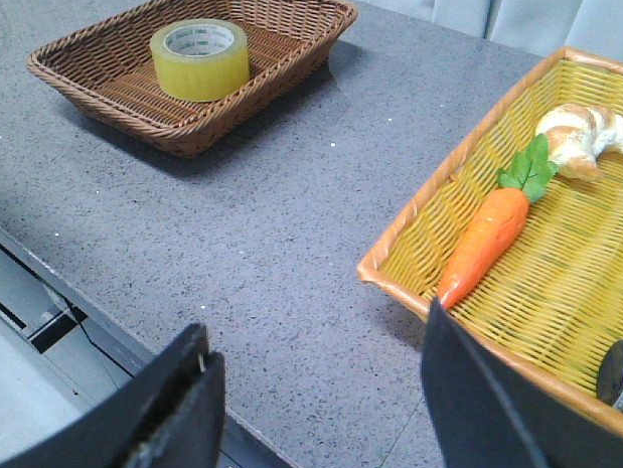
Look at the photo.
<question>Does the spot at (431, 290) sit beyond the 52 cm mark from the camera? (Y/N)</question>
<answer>N</answer>
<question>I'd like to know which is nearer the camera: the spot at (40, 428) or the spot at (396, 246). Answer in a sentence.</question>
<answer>That would be the spot at (396, 246).</answer>
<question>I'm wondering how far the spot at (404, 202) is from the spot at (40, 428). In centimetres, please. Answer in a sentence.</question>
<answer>It comes to 108.2 cm.</answer>
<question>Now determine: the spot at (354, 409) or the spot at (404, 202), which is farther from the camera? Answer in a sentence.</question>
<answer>It would be the spot at (404, 202).</answer>
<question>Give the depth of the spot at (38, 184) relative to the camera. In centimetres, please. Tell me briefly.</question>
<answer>Depth: 49.5 cm.</answer>
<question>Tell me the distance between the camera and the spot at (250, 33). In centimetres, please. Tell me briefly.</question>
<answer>About 69.9 cm.</answer>
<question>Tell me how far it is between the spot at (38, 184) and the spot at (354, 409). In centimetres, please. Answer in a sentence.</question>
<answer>That's roughly 37.6 cm.</answer>
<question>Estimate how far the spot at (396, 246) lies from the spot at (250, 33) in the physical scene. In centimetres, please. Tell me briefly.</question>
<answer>Approximately 46.9 cm.</answer>
